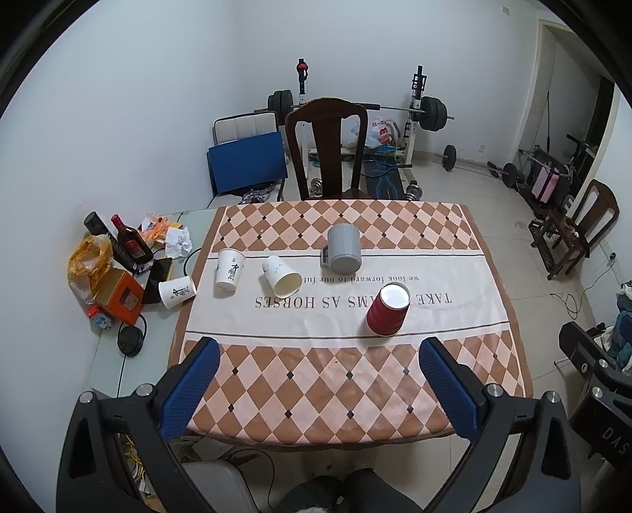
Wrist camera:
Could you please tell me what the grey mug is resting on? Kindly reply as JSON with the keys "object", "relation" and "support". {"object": "grey mug", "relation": "on", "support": "tablecloth"}
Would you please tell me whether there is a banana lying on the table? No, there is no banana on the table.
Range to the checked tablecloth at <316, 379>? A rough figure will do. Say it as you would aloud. Forty-five centimetres.
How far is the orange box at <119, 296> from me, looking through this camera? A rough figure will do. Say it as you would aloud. Forty-seven centimetres.
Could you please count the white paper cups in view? Three paper cups
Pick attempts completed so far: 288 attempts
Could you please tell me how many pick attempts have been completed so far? So far, 288 pick attempts have been completed.
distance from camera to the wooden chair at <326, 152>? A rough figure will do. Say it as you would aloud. One hundred fourteen centimetres.
